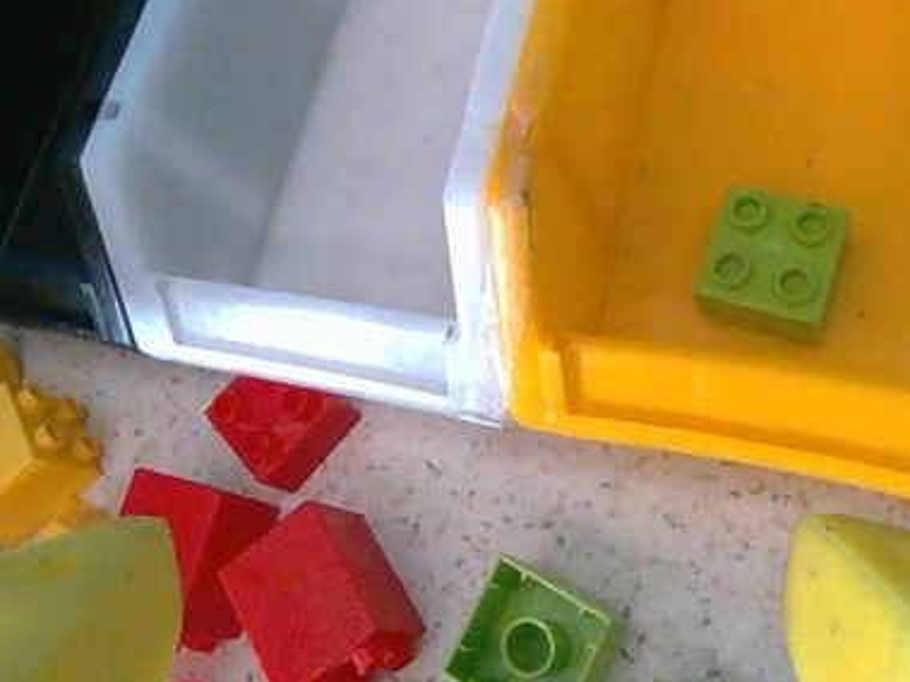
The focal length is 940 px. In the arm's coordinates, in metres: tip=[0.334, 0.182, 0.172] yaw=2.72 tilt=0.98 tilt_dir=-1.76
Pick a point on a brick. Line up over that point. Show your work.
Brick: pixel (771, 260)
Going straight down, the gripper lands at: (700, 645)
Offset right in the picture: about 0.031 m
Offset up in the picture: about 0.086 m
Picture right, in the arm's axes = (cos(yaw), sin(yaw)) = (cos(2.72), sin(2.72)) = (-0.912, 0.409)
Picture up, in the arm's axes = (-sin(yaw), cos(yaw)) = (-0.409, -0.912)
Move = offset right * picture right + offset up * picture up = 0.031 * (-0.912, 0.409) + 0.086 * (-0.409, -0.912) = (-0.063, -0.066) m
Target = tip + move = (0.334, 0.182) + (-0.063, -0.066) = (0.271, 0.116) m
Distance to move = sqrt((-0.063)^2 + (-0.066)^2) = 0.091 m
Already lined up (within 0.02 m)? 0.091 >= 0.02, so no
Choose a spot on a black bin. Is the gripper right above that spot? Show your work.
Black bin: pixel (6, 39)
Going straight down, the gripper lands at: (700, 645)
Offset right in the picture: about -0.230 m
Offset up in the picture: about 0.216 m
Picture right, in the arm's axes = (cos(yaw), sin(yaw)) = (cos(2.72), sin(2.72)) = (-0.912, 0.409)
Picture up, in the arm's axes = (-sin(yaw), cos(yaw)) = (-0.409, -0.912)
Move = offset right * picture right + offset up * picture up = -0.230 * (-0.912, 0.409) + 0.216 * (-0.409, -0.912) = (0.121, -0.291) m
Target = tip + move = (0.334, 0.182) + (0.121, -0.291) = (0.455, -0.109) m
Distance to move = sqrt(0.121^2 + (-0.291)^2) = 0.315 m
Lined up (within 0.02 m)? 0.315 >= 0.02, so no
